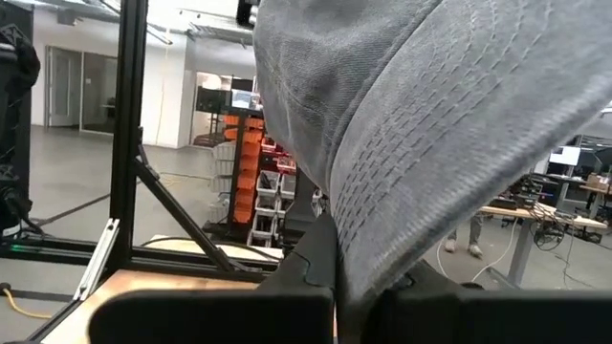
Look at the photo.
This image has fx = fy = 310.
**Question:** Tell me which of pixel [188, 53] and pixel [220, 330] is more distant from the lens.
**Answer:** pixel [188, 53]

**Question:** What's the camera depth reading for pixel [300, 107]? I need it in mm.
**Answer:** 119

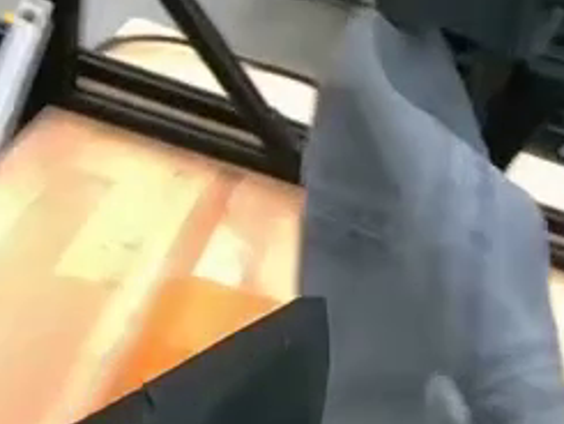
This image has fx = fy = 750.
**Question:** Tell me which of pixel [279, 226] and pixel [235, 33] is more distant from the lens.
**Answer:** pixel [235, 33]

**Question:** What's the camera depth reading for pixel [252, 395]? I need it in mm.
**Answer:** 80

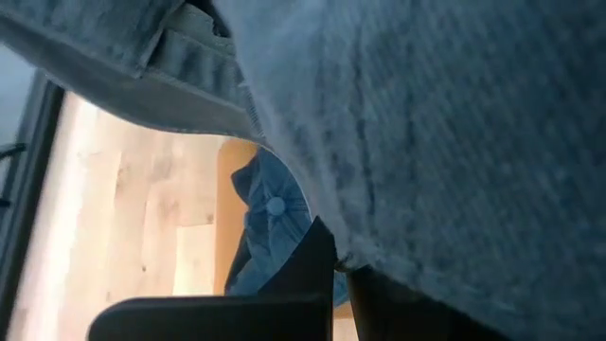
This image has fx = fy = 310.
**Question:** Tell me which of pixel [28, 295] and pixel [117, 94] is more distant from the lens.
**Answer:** pixel [28, 295]

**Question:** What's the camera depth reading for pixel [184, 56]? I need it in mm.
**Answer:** 123

